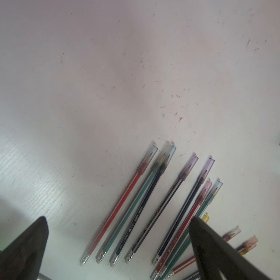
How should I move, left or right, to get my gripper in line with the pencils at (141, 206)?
right
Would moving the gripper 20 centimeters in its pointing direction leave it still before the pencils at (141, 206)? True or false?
False.
